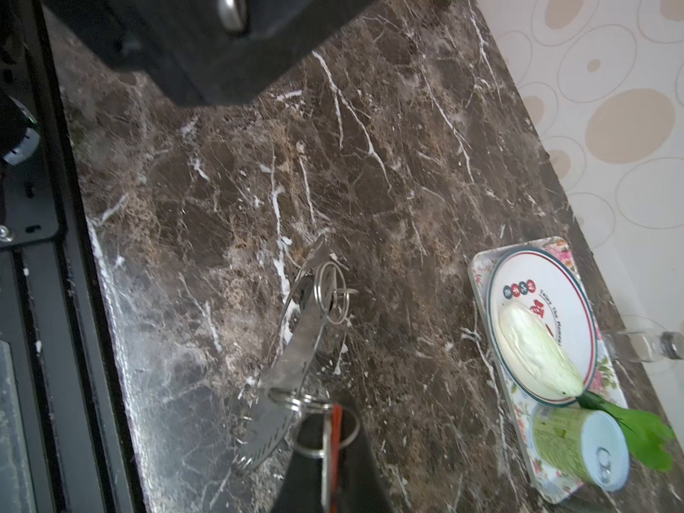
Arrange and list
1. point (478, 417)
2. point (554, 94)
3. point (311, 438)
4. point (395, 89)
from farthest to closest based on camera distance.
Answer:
1. point (554, 94)
2. point (395, 89)
3. point (478, 417)
4. point (311, 438)

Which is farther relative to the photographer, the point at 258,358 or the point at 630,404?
the point at 630,404

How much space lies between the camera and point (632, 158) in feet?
1.582

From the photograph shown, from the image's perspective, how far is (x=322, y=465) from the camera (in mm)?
71

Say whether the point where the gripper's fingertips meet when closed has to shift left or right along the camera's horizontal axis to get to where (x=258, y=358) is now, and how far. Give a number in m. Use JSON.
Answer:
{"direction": "left", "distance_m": 0.082}

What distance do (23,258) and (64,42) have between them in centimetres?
21.9

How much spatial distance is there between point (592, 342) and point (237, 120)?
56.5cm

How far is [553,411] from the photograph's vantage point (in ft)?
1.225

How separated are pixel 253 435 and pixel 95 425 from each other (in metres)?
0.131

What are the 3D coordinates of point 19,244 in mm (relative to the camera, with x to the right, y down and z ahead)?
(-278, -10, 235)

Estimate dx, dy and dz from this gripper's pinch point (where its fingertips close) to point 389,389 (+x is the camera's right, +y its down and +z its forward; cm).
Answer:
(5.6, 9.1, 23.5)

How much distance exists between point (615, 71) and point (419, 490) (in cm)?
64.2

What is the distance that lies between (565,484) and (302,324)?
38.6 centimetres

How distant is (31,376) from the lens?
223mm

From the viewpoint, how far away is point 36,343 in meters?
0.232

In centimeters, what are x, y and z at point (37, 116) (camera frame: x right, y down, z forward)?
(-28.8, -12.3, 25.9)

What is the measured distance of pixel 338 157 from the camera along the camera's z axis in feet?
1.245

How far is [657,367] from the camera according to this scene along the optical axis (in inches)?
20.29

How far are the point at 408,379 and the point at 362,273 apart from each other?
0.419 feet

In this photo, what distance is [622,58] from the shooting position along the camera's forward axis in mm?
462

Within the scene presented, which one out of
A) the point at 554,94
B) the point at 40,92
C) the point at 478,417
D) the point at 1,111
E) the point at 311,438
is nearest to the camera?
the point at 311,438

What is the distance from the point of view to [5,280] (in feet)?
0.755

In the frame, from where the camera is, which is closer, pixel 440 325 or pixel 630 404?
pixel 440 325

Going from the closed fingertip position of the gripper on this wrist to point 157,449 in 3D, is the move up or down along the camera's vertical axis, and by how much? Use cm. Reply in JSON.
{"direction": "down", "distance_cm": 10.6}

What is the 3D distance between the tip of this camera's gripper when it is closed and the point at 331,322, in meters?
0.222

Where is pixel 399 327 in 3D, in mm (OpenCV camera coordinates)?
(69, 81, 353)

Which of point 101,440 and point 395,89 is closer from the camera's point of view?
point 101,440
